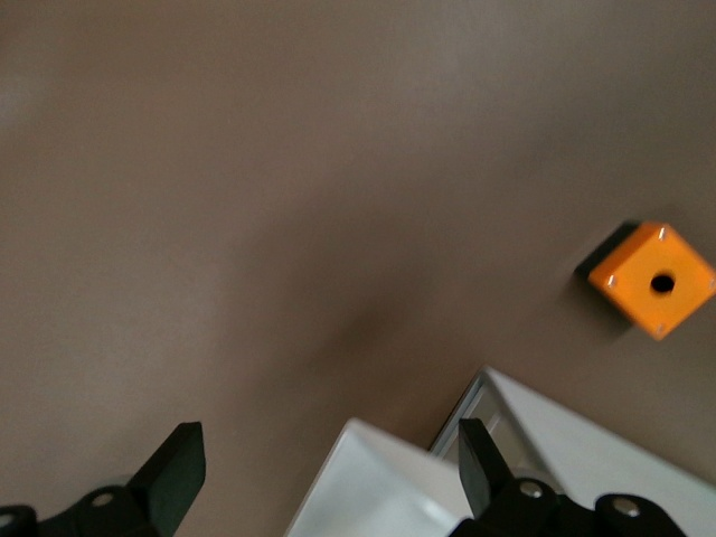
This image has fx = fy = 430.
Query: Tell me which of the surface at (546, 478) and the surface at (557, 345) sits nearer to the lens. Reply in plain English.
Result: Of the surface at (546, 478) and the surface at (557, 345), the one in front from the camera's view is the surface at (546, 478).
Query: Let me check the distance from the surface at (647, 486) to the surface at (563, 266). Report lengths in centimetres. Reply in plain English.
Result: The distance separating the surface at (647, 486) and the surface at (563, 266) is roughly 20.8 centimetres.
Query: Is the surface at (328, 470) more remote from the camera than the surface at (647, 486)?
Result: no
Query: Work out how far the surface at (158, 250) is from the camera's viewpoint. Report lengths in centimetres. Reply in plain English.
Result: The camera sees the surface at (158, 250) at a depth of 47.1 centimetres.
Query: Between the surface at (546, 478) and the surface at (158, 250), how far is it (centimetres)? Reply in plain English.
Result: Measured in 3D, the distance from the surface at (158, 250) to the surface at (546, 478) is 42.3 centimetres.
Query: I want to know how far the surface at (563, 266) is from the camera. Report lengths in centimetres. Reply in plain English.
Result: Measured from the camera, the surface at (563, 266) is 45.0 centimetres away.
